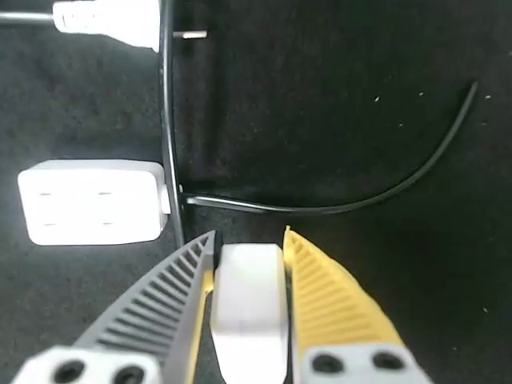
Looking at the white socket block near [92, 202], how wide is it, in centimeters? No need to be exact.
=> Somewhere near 3 cm.
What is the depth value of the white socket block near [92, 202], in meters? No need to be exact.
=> Around 0.13 m.
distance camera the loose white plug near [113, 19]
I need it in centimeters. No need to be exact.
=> The camera is 13 cm from the loose white plug near [113, 19].
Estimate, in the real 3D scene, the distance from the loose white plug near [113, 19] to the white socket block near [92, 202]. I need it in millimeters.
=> Roughly 65 mm.
